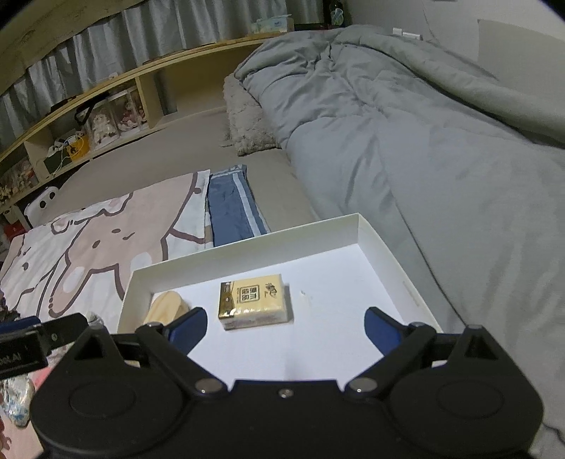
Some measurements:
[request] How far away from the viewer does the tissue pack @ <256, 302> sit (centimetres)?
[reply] 27.5
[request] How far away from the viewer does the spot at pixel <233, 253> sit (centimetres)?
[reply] 32.8
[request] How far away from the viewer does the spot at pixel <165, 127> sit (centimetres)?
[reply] 94.4
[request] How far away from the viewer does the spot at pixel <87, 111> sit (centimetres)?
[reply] 79.7
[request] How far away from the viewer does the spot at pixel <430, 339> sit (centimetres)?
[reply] 7.6
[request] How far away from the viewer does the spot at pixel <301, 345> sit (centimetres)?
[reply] 26.0
